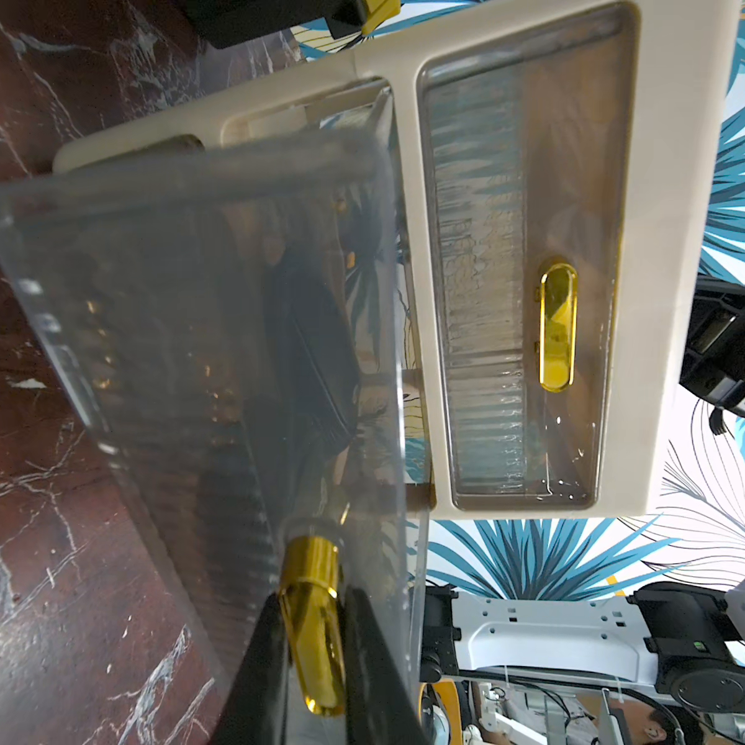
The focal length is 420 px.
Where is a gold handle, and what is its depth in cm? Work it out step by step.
Pixel: (558, 280)
Endpoints: (557, 262), (557, 392)
Span in the image = 392 - 262 = 130 px
Real span ≈ 5.5 cm
Depth = focal length · real span / span in the image = 420 · 5.5 / 130 = 17.8 cm
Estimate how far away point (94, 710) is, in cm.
19.8
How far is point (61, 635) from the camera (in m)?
0.185
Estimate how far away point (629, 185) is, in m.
0.146
